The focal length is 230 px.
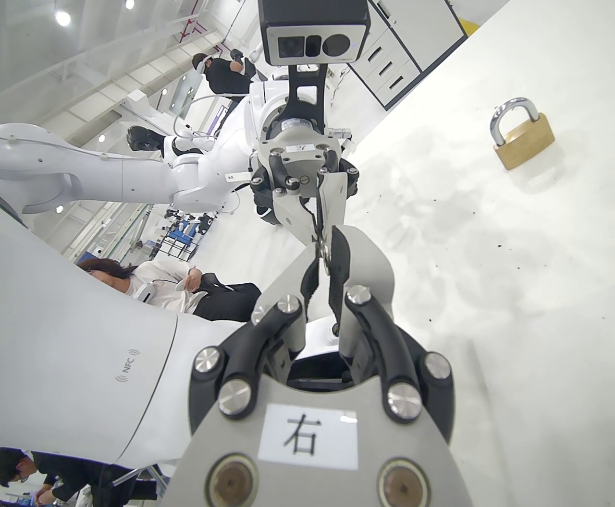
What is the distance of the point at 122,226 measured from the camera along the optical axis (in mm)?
4336

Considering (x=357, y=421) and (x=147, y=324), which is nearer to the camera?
(x=357, y=421)

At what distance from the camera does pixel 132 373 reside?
265 millimetres

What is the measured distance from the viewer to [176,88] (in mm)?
4756

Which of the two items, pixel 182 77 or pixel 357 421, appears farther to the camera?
pixel 182 77

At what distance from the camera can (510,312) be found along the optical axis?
0.170 m

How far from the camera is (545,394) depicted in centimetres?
13.3

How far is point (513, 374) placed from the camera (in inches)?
5.96

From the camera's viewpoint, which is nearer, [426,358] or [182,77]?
[426,358]

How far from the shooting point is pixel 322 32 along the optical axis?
13.2 centimetres

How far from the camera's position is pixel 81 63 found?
301.0 centimetres

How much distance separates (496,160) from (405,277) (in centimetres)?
15.1

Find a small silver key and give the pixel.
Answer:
(326,249)

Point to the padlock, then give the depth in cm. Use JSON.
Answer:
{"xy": [522, 138], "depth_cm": 19.5}

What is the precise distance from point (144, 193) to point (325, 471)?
1.576 feet

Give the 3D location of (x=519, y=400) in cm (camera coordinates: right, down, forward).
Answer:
(13.2, 10.3, 14.2)

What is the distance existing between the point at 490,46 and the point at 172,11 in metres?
6.437

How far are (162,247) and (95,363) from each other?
4.814 metres

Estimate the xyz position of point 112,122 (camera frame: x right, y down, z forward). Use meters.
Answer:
(-3.666, -2.158, 3.851)
